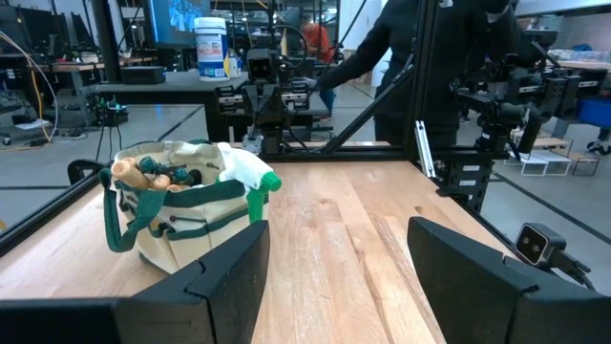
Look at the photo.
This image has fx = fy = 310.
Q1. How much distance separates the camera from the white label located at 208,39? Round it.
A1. Roughly 105 cm.

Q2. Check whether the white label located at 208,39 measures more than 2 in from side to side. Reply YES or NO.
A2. YES.

